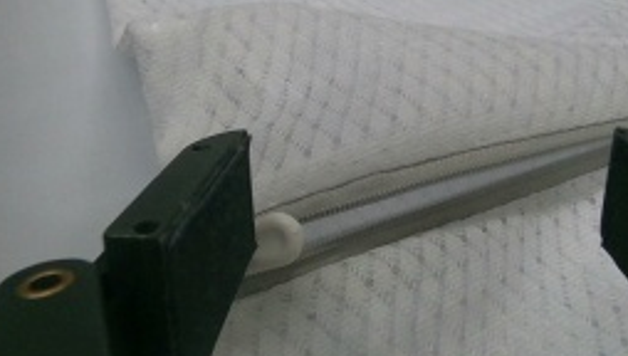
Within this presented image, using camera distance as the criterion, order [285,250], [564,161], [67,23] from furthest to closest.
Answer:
[67,23], [564,161], [285,250]

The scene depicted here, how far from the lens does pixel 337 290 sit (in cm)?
13.2

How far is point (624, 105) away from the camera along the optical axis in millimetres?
142

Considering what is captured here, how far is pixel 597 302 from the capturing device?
5.08 inches

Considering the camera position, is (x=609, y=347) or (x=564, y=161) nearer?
(x=609, y=347)

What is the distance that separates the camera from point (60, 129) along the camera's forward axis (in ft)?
0.536

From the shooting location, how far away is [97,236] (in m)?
0.142

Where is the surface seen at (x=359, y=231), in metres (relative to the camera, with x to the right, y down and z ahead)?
(0.012, 0.013, 0.132)

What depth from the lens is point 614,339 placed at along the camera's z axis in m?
0.123

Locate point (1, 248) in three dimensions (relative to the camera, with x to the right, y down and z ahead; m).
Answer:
(-0.075, 0.017, 0.140)

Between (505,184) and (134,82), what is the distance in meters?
0.118

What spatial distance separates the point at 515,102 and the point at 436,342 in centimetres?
6.3

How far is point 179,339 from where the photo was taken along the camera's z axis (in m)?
0.071

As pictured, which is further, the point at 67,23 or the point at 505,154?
the point at 67,23

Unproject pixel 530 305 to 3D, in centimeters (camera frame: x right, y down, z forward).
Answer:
(5.3, 3.1, 12.9)

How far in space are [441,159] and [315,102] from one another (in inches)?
1.33

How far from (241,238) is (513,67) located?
89 mm

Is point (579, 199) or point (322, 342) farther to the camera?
point (579, 199)

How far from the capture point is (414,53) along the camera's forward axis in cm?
13.8

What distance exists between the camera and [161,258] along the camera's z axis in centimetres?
6.7

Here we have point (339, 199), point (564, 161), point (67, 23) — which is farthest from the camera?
point (67, 23)

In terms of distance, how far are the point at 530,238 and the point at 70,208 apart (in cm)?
12.0

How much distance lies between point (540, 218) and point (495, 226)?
0.046 ft
